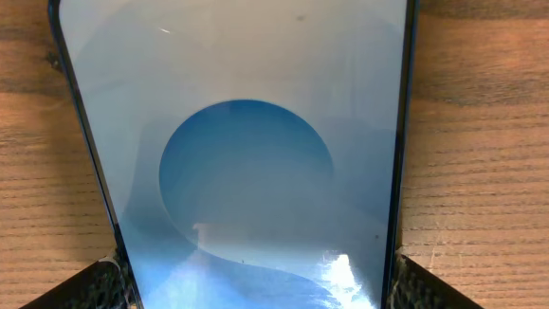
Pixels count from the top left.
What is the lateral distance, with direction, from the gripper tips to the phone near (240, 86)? Left 0.4 cm.
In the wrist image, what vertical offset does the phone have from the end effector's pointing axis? Up 5.7 cm.
